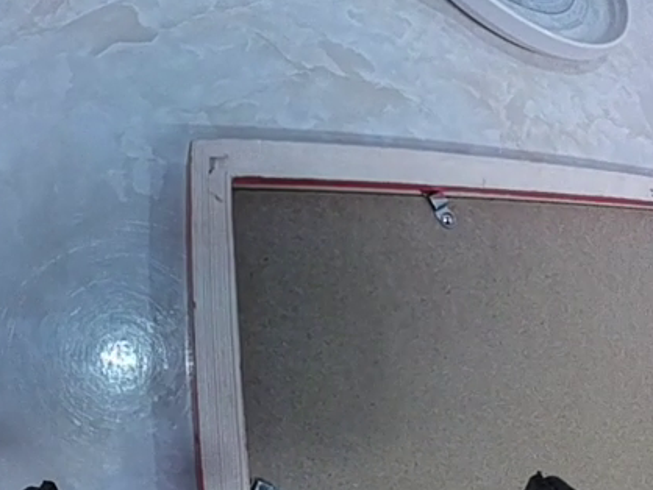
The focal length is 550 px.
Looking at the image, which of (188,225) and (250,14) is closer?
(188,225)

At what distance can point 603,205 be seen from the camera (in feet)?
0.879

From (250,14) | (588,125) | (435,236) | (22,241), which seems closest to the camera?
(22,241)

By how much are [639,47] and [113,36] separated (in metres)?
0.368

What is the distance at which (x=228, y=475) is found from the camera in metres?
0.163

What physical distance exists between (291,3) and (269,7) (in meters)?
0.012

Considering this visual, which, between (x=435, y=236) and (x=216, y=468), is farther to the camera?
(x=435, y=236)

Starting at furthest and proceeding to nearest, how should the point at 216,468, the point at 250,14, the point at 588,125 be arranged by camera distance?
the point at 588,125, the point at 250,14, the point at 216,468

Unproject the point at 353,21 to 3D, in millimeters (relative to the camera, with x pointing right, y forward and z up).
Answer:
(15, 268, 115)

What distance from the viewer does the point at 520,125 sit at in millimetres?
281

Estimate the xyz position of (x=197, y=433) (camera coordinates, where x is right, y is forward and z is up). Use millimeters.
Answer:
(-41, 169, -61)

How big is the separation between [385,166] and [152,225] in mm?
94

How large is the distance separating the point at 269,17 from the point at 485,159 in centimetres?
12.2

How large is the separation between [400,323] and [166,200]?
0.102m

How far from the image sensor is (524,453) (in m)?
0.206

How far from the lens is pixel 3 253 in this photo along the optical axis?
0.588 ft

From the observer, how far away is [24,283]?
0.179 meters

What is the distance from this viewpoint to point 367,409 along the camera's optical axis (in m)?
0.193

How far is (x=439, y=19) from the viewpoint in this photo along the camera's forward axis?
28.9 centimetres

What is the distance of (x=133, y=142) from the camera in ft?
0.688

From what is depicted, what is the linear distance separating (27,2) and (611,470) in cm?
34.8

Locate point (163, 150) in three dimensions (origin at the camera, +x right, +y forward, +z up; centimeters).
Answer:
(-6.5, 21.3, 3.8)
